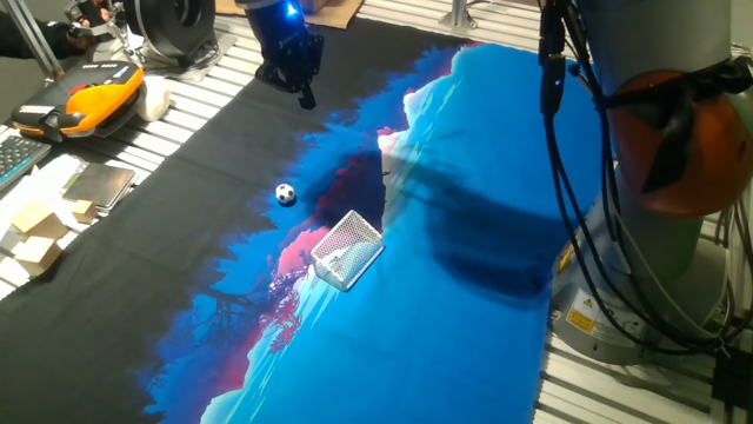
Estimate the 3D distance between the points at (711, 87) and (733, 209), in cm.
11.0
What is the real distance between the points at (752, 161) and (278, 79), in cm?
56.6
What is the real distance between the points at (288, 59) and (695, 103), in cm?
51.0
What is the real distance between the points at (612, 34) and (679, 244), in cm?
21.0
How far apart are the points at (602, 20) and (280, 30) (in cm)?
41.3
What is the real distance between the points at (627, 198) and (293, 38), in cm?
48.9
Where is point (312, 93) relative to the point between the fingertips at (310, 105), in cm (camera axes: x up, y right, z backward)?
1.4, 0.6, 1.8
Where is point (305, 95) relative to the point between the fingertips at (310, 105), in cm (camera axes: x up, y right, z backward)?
0.9, -0.4, 2.7
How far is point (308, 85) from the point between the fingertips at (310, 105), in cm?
3.7
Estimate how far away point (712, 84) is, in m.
0.445
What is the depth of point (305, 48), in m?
0.774
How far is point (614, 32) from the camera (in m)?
0.472
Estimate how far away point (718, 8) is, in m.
0.433
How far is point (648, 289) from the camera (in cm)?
64.6
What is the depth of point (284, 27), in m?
0.718
